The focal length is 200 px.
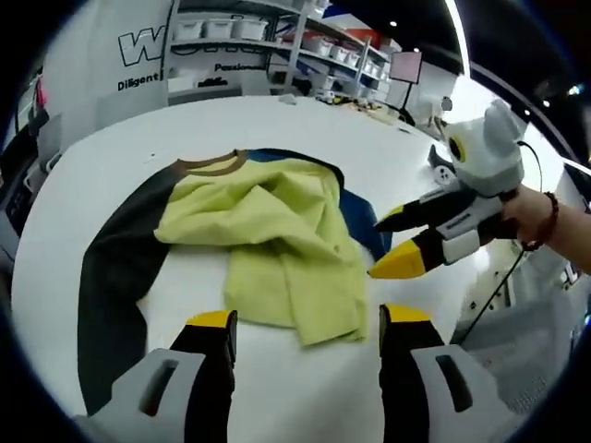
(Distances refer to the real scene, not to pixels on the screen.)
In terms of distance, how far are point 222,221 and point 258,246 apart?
0.152 ft

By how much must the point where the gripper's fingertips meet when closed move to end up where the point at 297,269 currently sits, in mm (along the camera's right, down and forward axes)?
(1, -4, 60)

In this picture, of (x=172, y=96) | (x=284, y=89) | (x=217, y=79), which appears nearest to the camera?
(x=172, y=96)

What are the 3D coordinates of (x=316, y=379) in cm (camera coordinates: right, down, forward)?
(1.4, 13.4, 12.6)

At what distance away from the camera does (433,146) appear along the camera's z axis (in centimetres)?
56.5

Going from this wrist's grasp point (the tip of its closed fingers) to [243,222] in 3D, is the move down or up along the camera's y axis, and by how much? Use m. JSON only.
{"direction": "up", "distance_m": 0.049}

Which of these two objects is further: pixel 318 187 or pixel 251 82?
pixel 251 82

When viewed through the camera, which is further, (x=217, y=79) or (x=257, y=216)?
(x=217, y=79)

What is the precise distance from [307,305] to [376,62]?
497.4 centimetres

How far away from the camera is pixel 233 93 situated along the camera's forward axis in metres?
1.660

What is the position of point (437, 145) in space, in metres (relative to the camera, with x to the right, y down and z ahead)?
(1.000, -0.554, 1.090)

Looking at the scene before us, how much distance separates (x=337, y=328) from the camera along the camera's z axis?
0.502 feet

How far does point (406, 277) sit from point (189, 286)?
7.78 inches

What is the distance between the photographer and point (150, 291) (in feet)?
0.483

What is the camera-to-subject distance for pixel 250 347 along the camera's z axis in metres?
0.138

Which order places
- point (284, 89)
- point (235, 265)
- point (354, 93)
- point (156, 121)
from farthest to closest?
point (354, 93)
point (284, 89)
point (156, 121)
point (235, 265)

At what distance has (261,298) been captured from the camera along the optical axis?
16.3cm

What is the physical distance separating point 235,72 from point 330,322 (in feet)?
9.781

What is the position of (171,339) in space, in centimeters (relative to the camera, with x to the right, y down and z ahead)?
(-11.4, 10.4, 12.2)

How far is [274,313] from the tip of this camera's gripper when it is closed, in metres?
0.051

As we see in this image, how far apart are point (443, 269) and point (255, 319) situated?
281mm

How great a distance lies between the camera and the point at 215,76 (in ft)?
6.180

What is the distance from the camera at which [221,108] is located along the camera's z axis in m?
0.641

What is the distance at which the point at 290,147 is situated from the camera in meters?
0.431

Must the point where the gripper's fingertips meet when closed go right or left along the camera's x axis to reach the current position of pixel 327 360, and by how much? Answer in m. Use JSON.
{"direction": "right", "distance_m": 0.027}

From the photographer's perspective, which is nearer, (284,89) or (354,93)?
(284,89)

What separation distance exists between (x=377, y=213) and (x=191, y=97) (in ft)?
6.829
